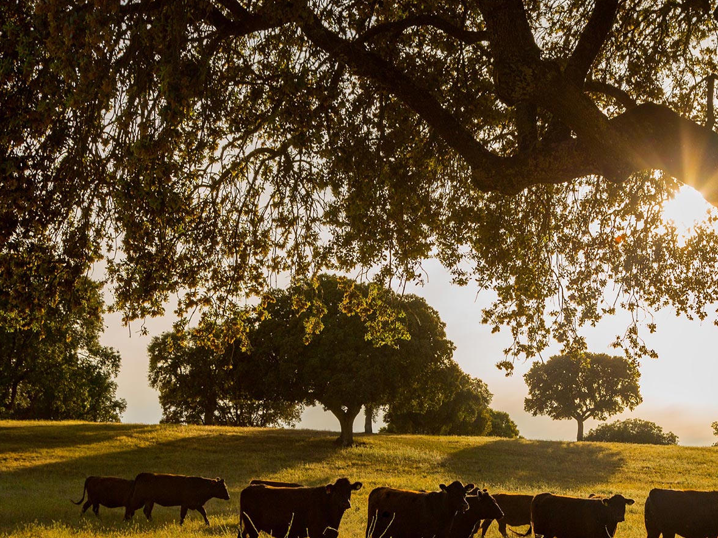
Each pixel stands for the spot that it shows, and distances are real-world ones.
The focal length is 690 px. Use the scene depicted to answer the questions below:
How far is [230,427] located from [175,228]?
45.3 meters

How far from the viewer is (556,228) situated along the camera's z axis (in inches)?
640

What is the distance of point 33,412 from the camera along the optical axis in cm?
6500

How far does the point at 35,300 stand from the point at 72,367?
109 ft

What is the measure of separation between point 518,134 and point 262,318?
728cm

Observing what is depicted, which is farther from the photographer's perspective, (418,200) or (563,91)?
(418,200)

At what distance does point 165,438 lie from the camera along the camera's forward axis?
45.4 meters

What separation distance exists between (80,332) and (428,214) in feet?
105

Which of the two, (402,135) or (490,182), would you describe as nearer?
(490,182)

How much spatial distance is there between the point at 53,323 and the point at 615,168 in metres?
10.4

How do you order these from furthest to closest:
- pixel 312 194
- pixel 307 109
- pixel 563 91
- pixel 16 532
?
pixel 16 532
pixel 312 194
pixel 307 109
pixel 563 91

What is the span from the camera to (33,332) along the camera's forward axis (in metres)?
35.8

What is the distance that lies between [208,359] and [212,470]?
57.2 feet

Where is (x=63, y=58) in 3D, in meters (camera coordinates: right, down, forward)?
(-3.31, -2.38, 8.14)

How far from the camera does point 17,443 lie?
136 feet

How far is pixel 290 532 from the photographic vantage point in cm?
1440

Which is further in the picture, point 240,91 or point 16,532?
point 16,532

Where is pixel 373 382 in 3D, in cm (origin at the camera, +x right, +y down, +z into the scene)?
(99, 734, 4393)

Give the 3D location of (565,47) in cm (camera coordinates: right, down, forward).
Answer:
(454, -487, 1497)

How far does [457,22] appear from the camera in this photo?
47.6 feet

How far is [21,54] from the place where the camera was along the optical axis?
8635 millimetres

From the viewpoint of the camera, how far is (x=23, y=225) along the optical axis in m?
10.6

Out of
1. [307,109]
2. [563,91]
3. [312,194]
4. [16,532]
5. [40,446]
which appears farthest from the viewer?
[40,446]
